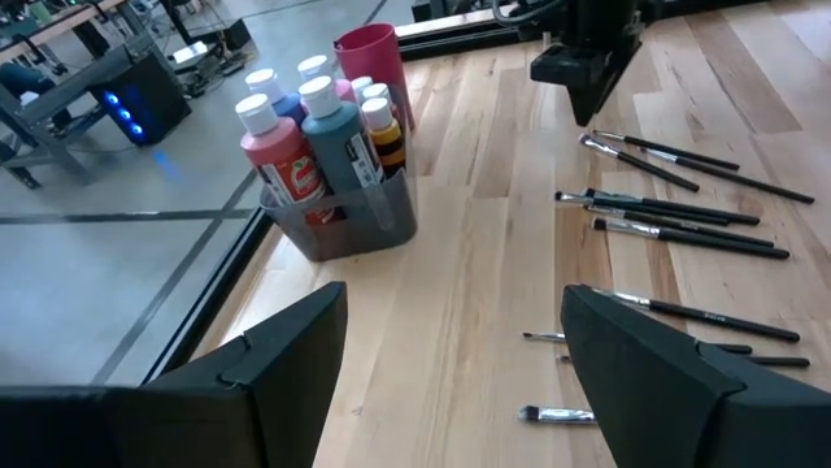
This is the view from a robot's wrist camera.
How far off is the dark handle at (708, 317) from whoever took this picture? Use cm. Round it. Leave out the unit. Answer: 28
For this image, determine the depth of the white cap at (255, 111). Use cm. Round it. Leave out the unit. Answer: 33
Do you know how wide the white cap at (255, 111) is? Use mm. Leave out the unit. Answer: 26
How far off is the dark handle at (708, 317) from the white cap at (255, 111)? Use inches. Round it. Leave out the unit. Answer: 14
